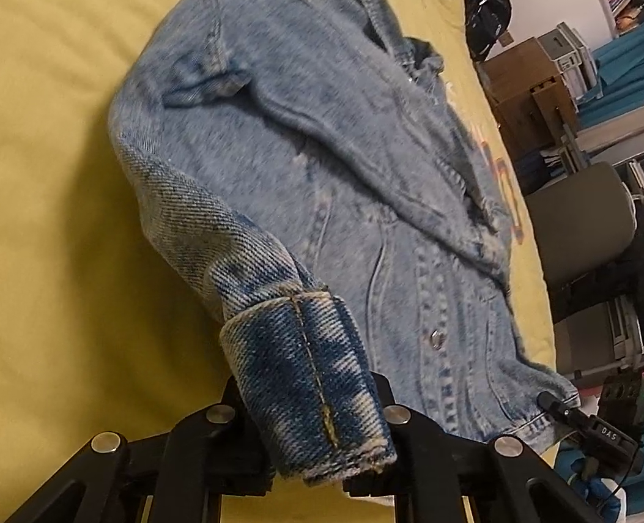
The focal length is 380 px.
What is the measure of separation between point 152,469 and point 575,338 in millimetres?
1916

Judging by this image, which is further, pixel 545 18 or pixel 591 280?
pixel 545 18

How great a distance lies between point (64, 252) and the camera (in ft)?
0.445

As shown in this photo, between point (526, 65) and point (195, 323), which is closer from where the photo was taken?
point (195, 323)

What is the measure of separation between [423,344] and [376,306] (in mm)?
64

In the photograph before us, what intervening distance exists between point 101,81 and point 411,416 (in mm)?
210

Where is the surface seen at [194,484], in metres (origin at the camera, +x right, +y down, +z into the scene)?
(-0.023, 0.041, 0.058)

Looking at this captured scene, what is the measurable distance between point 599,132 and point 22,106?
249.9 centimetres

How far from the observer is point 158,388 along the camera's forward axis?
0.488ft

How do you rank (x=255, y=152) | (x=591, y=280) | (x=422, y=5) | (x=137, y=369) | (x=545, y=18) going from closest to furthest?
(x=137, y=369) < (x=255, y=152) < (x=422, y=5) < (x=591, y=280) < (x=545, y=18)

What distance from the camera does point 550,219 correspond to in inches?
50.65

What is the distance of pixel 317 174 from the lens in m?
0.255

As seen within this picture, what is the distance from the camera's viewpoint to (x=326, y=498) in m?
0.189

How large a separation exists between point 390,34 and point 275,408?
450mm

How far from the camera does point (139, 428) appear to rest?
0.449ft

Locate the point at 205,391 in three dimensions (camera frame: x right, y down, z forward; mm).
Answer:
(-53, 61, 162)

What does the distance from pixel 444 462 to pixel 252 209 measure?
0.167 m

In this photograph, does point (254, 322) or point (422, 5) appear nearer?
point (254, 322)

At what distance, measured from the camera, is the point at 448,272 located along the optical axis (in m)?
0.364

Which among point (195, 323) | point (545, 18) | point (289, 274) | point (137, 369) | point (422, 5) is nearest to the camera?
point (289, 274)

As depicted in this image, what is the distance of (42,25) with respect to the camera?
13.7 centimetres

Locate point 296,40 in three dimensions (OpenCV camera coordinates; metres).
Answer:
(-0.019, -0.173, 0.259)

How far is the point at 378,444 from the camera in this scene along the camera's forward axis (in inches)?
2.76
